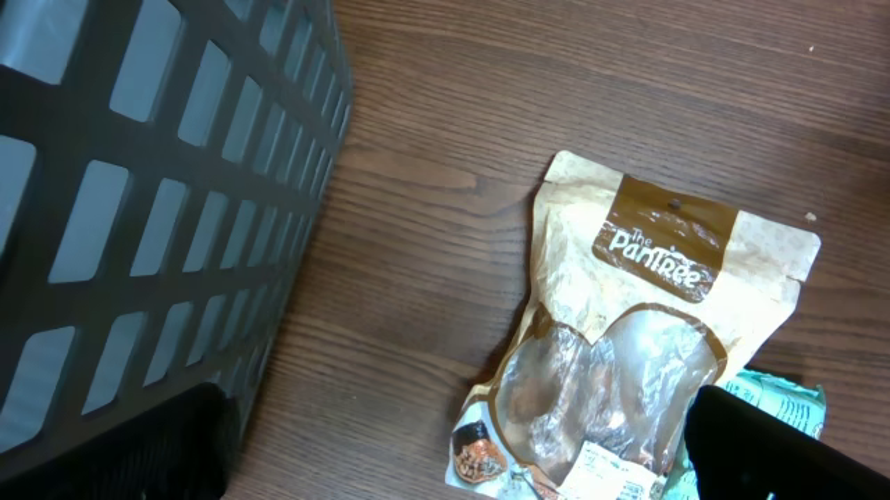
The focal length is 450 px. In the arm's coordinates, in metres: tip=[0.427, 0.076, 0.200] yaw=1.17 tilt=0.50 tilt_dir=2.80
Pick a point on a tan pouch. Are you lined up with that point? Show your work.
Tan pouch: at (669, 272)
Where the gripper would land: (456, 317)
Offset right in the picture ~ 0.131 m
Offset up in the picture ~ 0.030 m
Picture right, in the arm's axes = (cos(yaw), sin(yaw)) = (cos(1.17), sin(1.17)) = (0.390, 0.921)
Picture up, in the arm's axes = (-sin(yaw), cos(yaw)) = (-0.921, 0.390)
Move = offset right * picture right + offset up * picture up = 0.131 * (0.390, 0.921) + 0.030 * (-0.921, 0.390) = (0.023, 0.132) m
New position = tip + move = (0.427, 0.076) + (0.023, 0.132) = (0.450, 0.208) m
Length of the move = sqrt(0.023**2 + 0.132**2) = 0.134 m
Lined up (within 0.02 m)? 0.134 >= 0.02, so no
